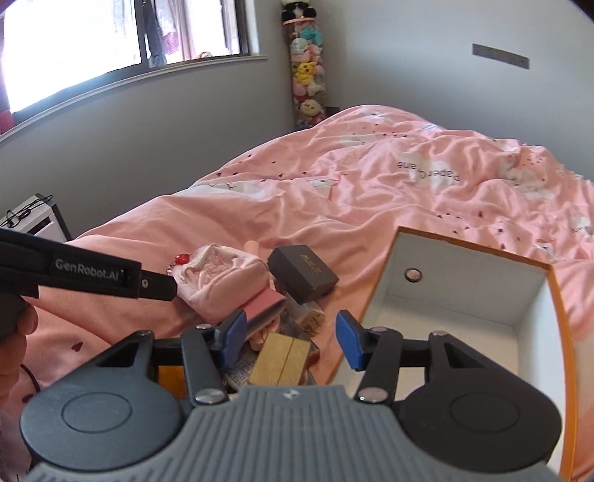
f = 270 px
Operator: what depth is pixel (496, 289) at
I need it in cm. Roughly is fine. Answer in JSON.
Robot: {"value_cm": 28}
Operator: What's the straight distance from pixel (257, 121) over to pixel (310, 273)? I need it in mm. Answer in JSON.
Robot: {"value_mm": 1870}
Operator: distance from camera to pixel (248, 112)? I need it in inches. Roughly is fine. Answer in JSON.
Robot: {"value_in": 71}
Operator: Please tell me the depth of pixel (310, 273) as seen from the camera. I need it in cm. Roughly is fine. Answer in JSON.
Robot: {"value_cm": 34}
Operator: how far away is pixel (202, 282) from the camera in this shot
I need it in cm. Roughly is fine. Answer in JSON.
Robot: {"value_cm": 28}
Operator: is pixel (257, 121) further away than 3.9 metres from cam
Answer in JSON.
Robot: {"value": false}
